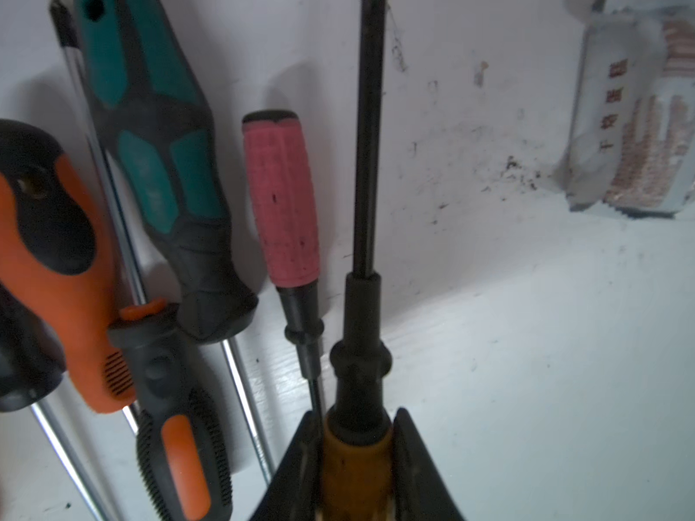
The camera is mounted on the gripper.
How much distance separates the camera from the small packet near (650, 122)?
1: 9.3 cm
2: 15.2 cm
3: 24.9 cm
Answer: 1
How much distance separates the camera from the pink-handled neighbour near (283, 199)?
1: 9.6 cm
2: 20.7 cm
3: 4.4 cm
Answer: 1
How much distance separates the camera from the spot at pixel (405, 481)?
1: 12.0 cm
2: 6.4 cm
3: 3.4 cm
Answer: 2
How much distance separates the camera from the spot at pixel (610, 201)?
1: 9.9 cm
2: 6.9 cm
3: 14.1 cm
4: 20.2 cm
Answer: 1
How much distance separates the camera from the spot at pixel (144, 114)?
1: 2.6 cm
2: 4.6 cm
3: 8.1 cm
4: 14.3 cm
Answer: 3
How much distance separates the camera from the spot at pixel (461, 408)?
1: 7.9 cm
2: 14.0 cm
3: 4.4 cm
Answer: 2
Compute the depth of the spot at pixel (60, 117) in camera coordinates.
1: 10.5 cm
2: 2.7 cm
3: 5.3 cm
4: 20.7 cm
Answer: 1
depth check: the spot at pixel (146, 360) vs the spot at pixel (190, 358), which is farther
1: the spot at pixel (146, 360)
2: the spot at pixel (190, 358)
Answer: 2
